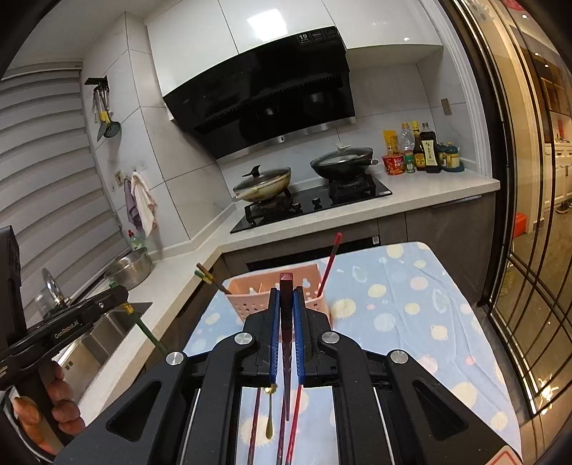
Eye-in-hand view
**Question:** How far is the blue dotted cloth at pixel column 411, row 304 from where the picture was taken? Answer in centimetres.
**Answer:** 41.1

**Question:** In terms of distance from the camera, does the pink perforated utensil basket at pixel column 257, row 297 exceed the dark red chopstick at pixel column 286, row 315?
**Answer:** Yep

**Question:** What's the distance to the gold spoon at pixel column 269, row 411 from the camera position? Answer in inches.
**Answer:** 11.7

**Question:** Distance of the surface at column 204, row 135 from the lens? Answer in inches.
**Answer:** 44.4

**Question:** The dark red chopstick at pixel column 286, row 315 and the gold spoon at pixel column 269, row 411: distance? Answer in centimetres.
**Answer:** 31.1

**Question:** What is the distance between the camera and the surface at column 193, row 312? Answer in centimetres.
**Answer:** 70.4

